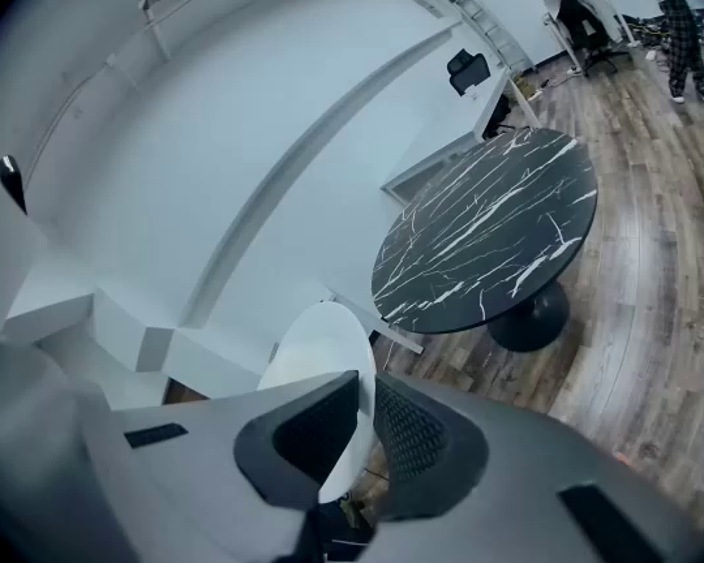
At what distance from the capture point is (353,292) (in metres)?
1.65

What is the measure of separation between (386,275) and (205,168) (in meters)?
1.41

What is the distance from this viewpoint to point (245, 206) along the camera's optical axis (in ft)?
4.03

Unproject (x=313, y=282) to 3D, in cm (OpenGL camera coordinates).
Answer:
(-29.8, -0.7, -152.2)

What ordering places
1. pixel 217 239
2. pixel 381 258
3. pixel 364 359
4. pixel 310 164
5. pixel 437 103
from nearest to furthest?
pixel 364 359 → pixel 381 258 → pixel 217 239 → pixel 310 164 → pixel 437 103

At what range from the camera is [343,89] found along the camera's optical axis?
1233 mm

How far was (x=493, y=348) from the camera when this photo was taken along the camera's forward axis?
0.87 m

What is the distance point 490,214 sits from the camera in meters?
0.41

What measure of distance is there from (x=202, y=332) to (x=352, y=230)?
4.629ft

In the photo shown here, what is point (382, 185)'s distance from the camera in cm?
151.8

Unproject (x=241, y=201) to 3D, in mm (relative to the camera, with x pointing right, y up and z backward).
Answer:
(-754, 532, -1196)

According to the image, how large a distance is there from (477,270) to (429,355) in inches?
40.51

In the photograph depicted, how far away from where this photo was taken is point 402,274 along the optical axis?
0.62m

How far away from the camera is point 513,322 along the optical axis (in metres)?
0.81

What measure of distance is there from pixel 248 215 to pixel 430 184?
1.21 metres

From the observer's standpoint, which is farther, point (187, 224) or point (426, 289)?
point (187, 224)

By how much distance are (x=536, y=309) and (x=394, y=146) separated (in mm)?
1692

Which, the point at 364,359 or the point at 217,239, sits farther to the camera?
the point at 217,239

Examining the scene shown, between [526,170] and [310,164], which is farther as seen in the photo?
[310,164]

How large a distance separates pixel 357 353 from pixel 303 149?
166.0cm

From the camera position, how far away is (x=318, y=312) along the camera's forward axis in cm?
15.8

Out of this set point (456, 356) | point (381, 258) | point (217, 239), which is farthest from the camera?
point (217, 239)

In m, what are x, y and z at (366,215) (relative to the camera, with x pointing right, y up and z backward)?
(0.120, 0.546, -1.575)
